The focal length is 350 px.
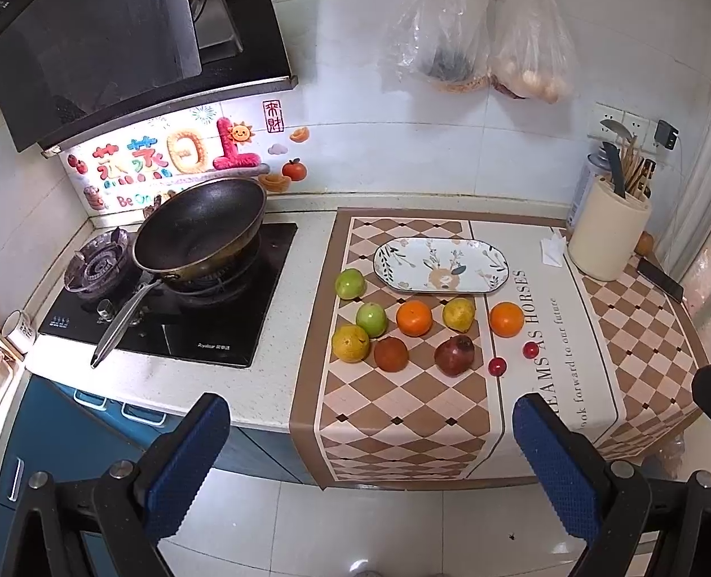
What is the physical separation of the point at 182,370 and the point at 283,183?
0.515 metres

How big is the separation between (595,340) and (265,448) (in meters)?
0.692

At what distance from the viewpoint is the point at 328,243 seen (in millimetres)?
785

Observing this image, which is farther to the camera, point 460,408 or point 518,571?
point 518,571

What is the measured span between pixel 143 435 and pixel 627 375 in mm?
1157

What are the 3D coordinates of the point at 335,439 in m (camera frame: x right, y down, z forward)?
(-0.032, 0.234, 0.502)

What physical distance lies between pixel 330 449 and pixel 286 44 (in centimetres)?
77.5

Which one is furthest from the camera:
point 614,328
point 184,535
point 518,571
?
point 184,535

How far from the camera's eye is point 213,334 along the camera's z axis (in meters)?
0.624

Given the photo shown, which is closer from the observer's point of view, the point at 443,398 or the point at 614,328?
the point at 443,398

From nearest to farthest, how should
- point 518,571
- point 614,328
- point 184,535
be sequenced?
1. point 614,328
2. point 518,571
3. point 184,535

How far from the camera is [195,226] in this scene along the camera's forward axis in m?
0.746

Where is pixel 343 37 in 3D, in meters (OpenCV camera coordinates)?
(-0.029, -0.501, 0.559)

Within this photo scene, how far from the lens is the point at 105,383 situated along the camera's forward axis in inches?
22.08

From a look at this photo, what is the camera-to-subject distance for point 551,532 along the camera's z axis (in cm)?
87.0

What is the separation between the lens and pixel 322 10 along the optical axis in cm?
51.5

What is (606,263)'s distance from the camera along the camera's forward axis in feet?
2.019

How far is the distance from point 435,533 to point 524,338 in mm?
841

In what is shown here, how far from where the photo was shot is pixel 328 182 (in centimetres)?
83.3

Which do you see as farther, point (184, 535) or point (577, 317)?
point (184, 535)

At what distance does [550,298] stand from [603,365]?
18.1 cm

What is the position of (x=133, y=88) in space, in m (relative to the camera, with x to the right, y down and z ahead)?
(-0.412, -0.368, 0.459)

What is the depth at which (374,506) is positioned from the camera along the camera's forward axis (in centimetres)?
104.0
